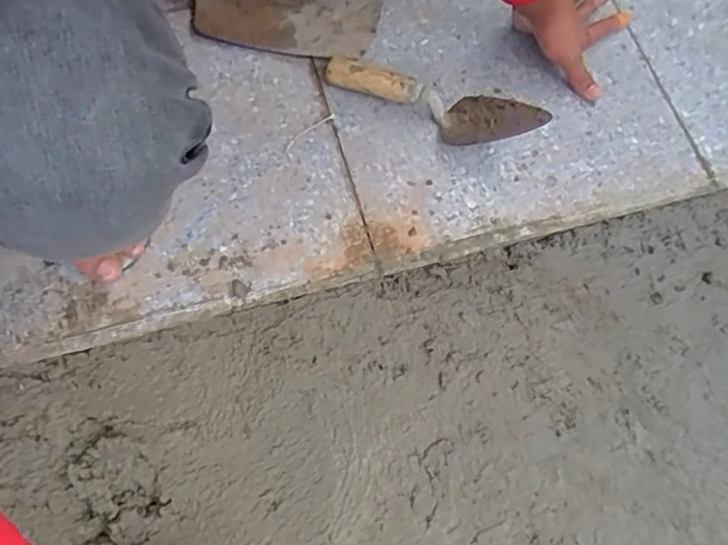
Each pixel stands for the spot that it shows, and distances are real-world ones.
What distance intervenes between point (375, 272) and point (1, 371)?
381 millimetres

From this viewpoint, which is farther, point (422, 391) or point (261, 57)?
point (261, 57)

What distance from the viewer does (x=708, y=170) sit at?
25.99 inches

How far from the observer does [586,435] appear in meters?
0.56

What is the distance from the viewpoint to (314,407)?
546mm

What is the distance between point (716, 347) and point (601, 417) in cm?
14.8

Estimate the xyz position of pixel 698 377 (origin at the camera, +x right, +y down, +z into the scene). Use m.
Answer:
(0.338, 0.107, 0.588)

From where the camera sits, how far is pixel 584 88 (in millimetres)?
672

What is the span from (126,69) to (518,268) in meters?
0.47

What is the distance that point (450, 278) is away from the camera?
596 mm

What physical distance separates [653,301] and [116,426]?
21.88 inches

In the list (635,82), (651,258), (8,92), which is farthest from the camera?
(635,82)

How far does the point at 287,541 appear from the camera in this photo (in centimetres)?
50.7

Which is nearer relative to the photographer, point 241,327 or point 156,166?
point 156,166

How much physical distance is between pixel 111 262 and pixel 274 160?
205 millimetres

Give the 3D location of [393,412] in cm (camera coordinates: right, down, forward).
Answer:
(2.8, 13.7, 55.2)

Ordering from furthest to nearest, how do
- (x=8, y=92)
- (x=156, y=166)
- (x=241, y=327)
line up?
(x=241, y=327), (x=156, y=166), (x=8, y=92)

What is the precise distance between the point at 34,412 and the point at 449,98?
1.829 feet

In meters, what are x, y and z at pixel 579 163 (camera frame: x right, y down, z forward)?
(0.244, -0.124, 0.652)

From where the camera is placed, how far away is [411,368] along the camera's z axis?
56.7 cm

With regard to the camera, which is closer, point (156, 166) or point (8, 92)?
point (8, 92)

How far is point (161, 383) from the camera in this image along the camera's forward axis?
0.54 meters

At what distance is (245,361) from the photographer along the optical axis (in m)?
0.56
